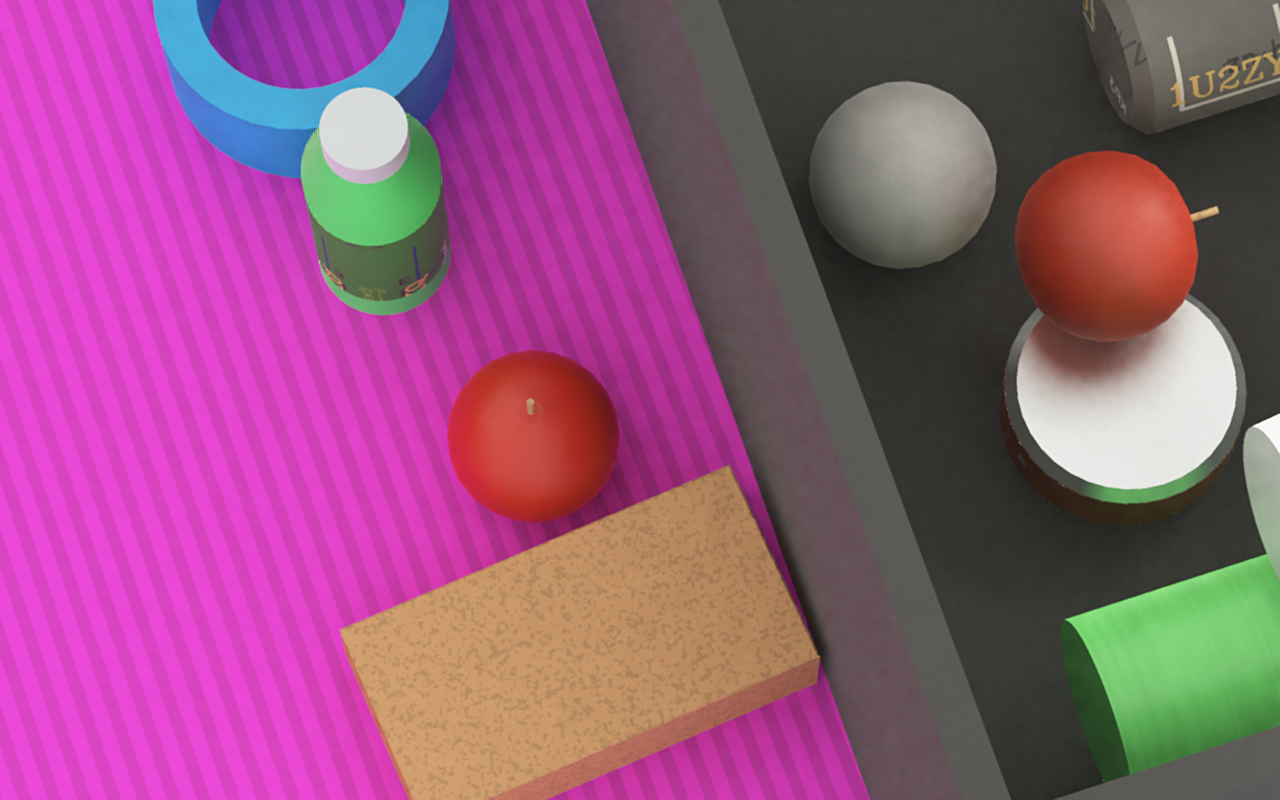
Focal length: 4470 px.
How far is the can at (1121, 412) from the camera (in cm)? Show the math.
Actual size: about 8.6 cm
Opposite edges: (1000, 424), (1245, 401)
Apparent size = sqrt((1245 - 1000)^2 + (424 - 401)^2) = 246 px
Distance = focal length * actual size / apparent size = 4470 * 8.6 / 246 = 156.3 cm
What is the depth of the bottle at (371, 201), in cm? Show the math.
Actual size: about 4.7 cm
Opposite edges: (309, 213), (443, 188)
Apparent size = sqrt((443 - 309)^2 + (213 - 188)^2) = 136 px
Distance = focal length * actual size / apparent size = 4470 * 4.7 / 136 = 154.5 cm
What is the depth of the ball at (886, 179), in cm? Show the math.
Actual size: about 6.6 cm
Opposite edges: (813, 201), (991, 148)
Apparent size = sqrt((991 - 813)^2 + (201 - 148)^2) = 186 px
Distance = focal length * actual size / apparent size = 4470 * 6.6 / 186 = 158.6 cm
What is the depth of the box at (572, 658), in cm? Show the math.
Actual size: about 14.9 cm
Opposite edges: (382, 739), (779, 572)
Apparent size = sqrt((779 - 382)^2 + (739 - 572)^2) = 431 px
Distance = focal length * actual size / apparent size = 4470 * 14.9 / 431 = 154.5 cm
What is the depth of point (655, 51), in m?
1.500
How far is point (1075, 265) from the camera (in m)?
1.521
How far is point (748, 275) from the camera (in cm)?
144.4
